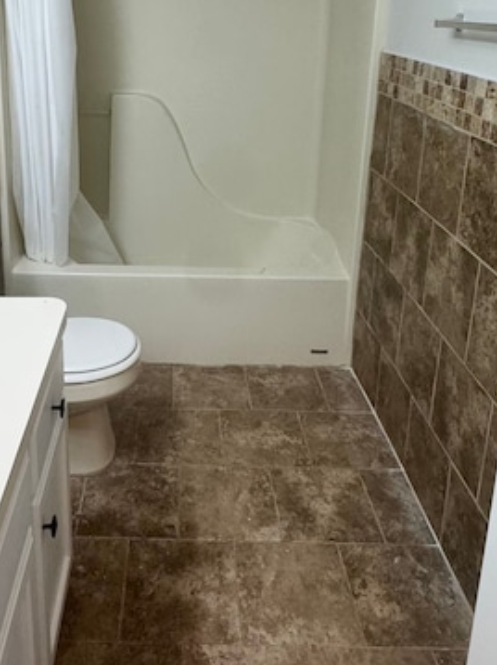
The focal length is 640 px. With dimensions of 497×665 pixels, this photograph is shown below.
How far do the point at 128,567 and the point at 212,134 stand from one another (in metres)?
1.88

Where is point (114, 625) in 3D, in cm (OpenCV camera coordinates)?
(-34, 66, 177)

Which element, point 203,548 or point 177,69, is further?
point 177,69

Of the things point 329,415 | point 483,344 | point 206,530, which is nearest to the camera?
point 483,344

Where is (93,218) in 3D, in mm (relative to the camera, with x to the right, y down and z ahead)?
(-691, -513, 2778)

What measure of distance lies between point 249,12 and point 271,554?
2141 millimetres

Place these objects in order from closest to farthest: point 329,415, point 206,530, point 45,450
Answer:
1. point 45,450
2. point 206,530
3. point 329,415

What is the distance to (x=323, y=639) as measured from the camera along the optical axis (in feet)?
5.95

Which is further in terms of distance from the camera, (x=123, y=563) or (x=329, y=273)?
(x=329, y=273)

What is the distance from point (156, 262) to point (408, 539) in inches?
62.1

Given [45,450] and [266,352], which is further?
[266,352]

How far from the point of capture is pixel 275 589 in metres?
1.91

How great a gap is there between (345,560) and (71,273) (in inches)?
53.1

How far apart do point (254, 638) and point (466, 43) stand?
1.55 m

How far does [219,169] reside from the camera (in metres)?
3.06

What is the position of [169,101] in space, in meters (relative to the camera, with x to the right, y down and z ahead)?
(-0.37, -1.10, 2.88)

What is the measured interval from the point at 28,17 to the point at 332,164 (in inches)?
57.6

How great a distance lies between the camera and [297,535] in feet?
6.79

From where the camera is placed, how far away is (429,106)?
6.10 feet

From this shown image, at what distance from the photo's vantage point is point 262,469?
2280mm

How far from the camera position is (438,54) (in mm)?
1789

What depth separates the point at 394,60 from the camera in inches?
83.3

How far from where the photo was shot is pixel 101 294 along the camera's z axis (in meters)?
2.57
